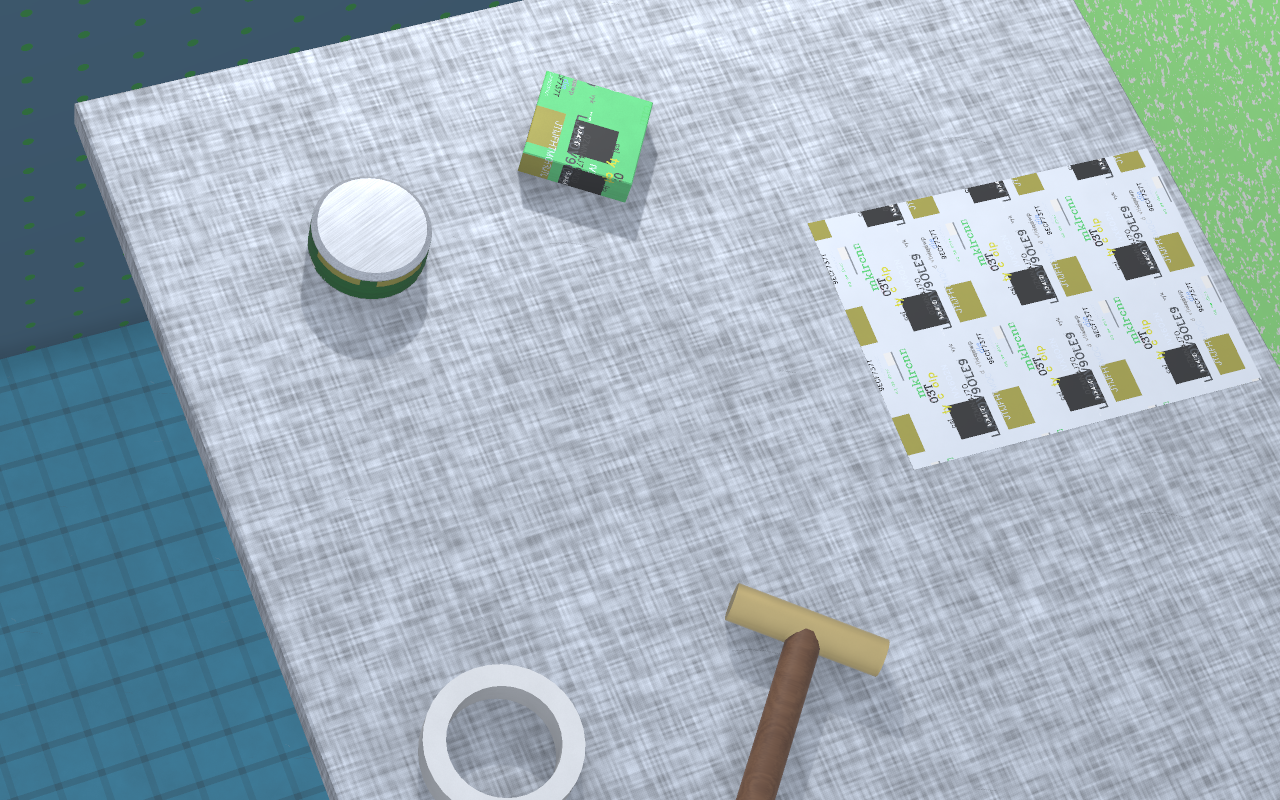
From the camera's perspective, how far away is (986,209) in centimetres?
193.9

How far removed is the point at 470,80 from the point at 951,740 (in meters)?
0.602

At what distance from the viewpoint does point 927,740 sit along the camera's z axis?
1.729 m

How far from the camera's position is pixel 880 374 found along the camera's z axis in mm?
1853

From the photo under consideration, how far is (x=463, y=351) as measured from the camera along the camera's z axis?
1792 millimetres

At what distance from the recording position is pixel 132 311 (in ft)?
8.933

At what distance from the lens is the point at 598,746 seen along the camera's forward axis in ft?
5.509

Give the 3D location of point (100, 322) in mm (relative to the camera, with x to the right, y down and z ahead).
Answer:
(-575, -83, 2716)

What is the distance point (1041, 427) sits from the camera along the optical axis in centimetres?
186.1

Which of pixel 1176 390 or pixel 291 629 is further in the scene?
pixel 1176 390

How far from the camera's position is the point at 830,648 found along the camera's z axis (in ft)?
5.651

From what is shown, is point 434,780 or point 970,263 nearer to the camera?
point 434,780

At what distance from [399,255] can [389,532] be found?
19.9cm

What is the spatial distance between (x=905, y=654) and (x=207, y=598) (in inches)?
42.29

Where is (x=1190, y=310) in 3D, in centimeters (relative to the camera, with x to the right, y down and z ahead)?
(41.8, -6.8, 193.5)

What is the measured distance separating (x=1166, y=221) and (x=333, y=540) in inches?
27.77
